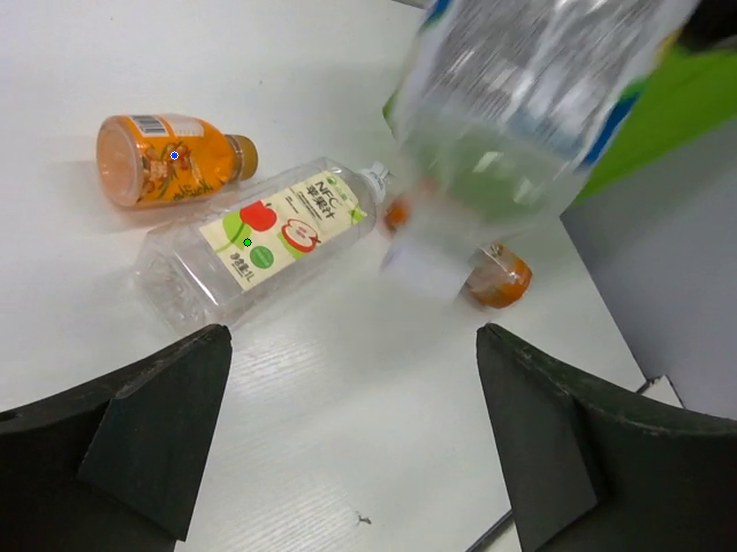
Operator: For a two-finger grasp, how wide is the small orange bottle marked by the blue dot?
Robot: 0.063 metres
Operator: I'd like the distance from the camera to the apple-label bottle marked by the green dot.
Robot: 0.303 metres
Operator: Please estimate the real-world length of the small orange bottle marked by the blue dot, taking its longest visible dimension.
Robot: 0.121 metres
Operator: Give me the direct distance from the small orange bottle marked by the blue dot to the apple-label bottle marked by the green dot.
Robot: 0.087 metres
